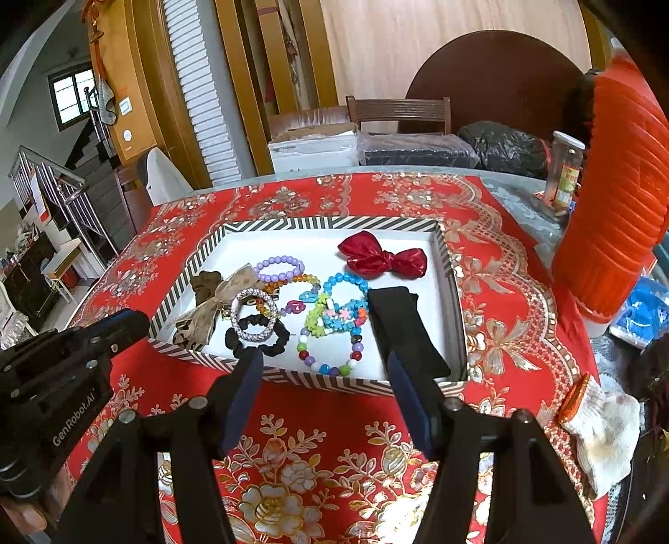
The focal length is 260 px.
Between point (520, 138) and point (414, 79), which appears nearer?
point (520, 138)

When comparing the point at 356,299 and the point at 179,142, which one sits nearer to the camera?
the point at 356,299

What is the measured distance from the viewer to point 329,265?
0.328 metres

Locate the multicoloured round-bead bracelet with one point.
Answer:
(330,355)

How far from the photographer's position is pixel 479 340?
218 mm

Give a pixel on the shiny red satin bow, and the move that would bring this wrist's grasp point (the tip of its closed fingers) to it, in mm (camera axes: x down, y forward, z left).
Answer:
(382,259), offset (-67, 158, -67)

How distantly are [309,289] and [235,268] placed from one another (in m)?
0.125

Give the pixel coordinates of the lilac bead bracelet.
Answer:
(279, 269)

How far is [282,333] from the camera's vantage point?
250mm

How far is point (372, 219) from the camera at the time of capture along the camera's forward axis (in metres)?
0.330

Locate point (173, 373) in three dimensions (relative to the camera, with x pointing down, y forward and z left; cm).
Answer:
(9.9, 24.2, 16.8)

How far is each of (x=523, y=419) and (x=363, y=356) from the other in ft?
0.579

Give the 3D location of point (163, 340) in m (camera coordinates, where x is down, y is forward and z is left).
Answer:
(0.066, 0.266, 0.195)

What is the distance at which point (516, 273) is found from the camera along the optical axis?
0.267 meters

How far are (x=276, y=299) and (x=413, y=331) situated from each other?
163mm

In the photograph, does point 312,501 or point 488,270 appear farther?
point 488,270

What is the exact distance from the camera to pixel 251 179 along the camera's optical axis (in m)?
0.655

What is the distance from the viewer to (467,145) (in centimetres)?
55.7

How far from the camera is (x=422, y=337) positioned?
0.193m

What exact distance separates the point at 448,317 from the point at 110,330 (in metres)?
0.282
